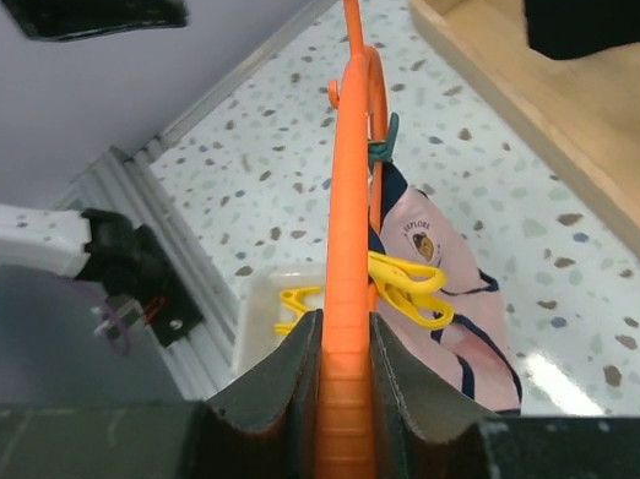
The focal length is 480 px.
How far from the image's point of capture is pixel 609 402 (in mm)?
444

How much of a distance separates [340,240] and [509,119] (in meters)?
0.54

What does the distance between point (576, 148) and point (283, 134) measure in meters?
0.41

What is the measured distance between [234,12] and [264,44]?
0.225ft

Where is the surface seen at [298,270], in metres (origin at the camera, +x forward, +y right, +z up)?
(0.625, -0.027, -0.040)

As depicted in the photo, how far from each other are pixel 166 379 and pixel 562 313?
0.49m

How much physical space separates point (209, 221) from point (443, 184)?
0.34 meters

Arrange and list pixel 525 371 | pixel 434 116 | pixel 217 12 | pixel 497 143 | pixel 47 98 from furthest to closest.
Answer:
pixel 217 12
pixel 47 98
pixel 434 116
pixel 497 143
pixel 525 371

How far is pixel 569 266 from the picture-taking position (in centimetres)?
50.8

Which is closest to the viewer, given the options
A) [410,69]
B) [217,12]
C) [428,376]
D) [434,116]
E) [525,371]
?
[428,376]

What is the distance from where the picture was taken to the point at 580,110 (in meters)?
0.57

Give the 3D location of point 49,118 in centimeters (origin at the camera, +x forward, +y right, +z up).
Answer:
(77.6, -41.7, 18.7)

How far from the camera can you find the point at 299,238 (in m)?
0.65

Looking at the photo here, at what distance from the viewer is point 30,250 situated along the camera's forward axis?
532 mm

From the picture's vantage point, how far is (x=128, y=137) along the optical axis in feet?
2.85

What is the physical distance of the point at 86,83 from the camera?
77.3 cm

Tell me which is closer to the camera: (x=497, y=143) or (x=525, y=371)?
(x=525, y=371)

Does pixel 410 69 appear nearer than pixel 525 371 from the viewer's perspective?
No

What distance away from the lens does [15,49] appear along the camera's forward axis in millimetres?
692

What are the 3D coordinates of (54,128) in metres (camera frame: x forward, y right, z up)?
(0.789, -0.417, 0.175)

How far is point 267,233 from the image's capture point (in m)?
0.68

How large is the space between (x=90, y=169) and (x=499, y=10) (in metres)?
0.70
